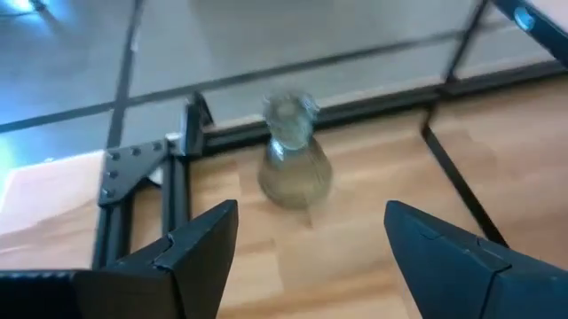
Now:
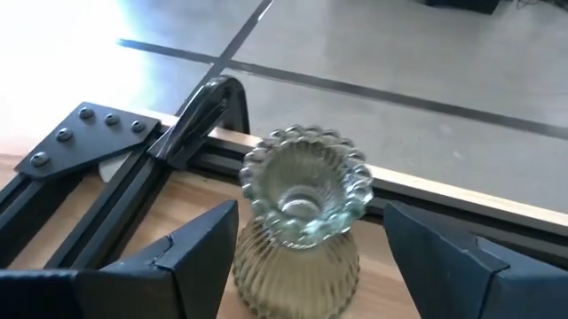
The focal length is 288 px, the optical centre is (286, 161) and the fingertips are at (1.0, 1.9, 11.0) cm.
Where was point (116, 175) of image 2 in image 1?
[164, 177]
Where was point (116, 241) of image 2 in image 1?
[188, 216]
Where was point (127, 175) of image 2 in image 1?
[171, 174]
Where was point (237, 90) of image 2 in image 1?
[201, 99]
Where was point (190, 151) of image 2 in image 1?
[199, 142]
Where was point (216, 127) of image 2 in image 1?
[199, 126]
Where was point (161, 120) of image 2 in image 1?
[167, 136]
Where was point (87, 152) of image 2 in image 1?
[134, 175]
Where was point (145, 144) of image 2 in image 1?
[168, 153]
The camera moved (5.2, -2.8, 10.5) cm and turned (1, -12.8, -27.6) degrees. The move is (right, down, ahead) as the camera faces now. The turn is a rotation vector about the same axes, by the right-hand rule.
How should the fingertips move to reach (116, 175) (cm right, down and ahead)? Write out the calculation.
In image 1: (164, 177)
Lens distortion: small
Without the rotation = (164, 177) rotated by (-1, 12.8, 27.6) degrees = (237, 141)
Disparity in x = 237 - 116 = 121 px
Pixels from centre = 237 - 286 = -49 px
Depth = (focal length · move right - pixels from centre · move ahead) / disparity = (288 · 5.2 - (-49) · 10.5) / 121 = (1497.6 - (-514.5)) / 121 = 2012.1 / 121 = 16.6 cm
Right of the camera = (x - centre x) · depth / focal length = (116 - 286) · 16.6 / 288 = -9.8 cm
Down from the camera = (y - centre y) · depth / focal length = (175 - 161) · 16.6 / 288 = 0.8 cm
Offset = (right, down, depth) - fingertips = (-9.8, 0.8, 16.6) - (1.0, 1.9, 11.0) = (-10.8, -1.1, 5.6) cm
Between the fingers? no
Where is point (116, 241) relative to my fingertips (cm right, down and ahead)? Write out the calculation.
In image 1: (188, 216)
Lens distortion: small
Without the rotation = (188, 216) rotated by (-1, 12.8, 27.6) degrees = (239, 184)
Disparity in x = 239 - 116 = 123 px
Pixels from centre = 239 - 286 = -47 px
Depth = (focal length · move right - pixels from centre · move ahead) / disparity = (288 · 5.2 - (-47) · 10.5) / 123 = (1497.6 - (-493.5)) / 123 = 1991.1 / 123 = 16.2 cm
Right of the camera = (x - centre x) · depth / focal length = (116 - 286) · 16.2 / 288 = -9.6 cm
Down from the camera = (y - centre y) · depth / focal length = (241 - 161) · 16.2 / 288 = 4.5 cm
Offset = (right, down, depth) - fingertips = (-9.6, 4.5, 16.2) - (1.0, 1.9, 11.0) = (-10.6, 2.6, 5.2) cm
Between the fingers? no
